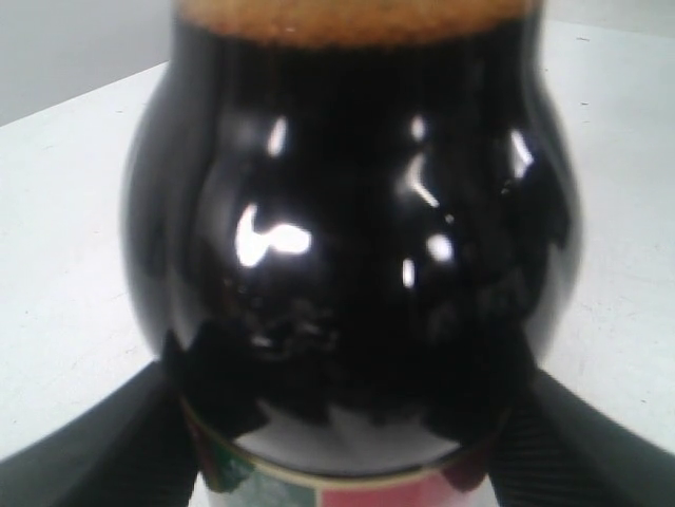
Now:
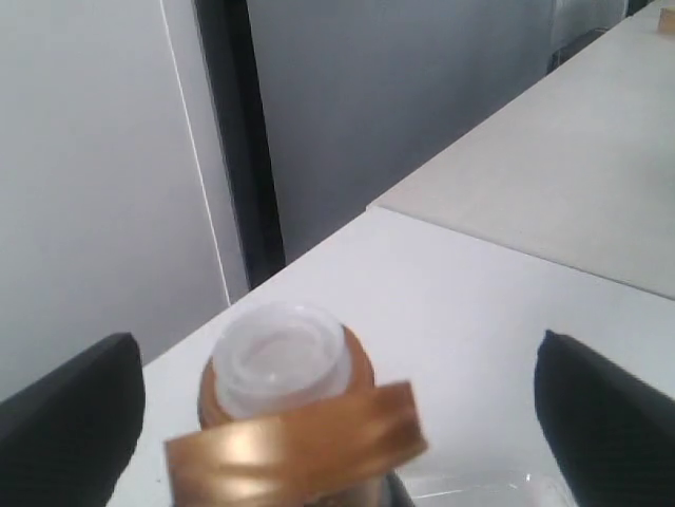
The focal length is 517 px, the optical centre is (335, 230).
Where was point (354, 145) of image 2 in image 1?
out of view
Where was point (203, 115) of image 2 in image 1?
out of view
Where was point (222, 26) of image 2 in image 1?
out of view
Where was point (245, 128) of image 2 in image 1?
out of view
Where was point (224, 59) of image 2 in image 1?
out of view
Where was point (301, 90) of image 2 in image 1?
out of view
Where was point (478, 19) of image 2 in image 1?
out of view
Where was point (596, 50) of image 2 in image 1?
out of view
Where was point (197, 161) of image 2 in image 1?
out of view
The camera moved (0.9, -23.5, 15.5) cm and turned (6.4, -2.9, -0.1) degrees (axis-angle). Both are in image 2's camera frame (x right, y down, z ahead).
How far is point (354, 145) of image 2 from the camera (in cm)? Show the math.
In image 1: out of view, so can't triangulate
Depth ≈ 121.2 cm
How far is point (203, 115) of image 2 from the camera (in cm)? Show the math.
In image 1: out of view, so can't triangulate
Depth ≈ 91.8 cm
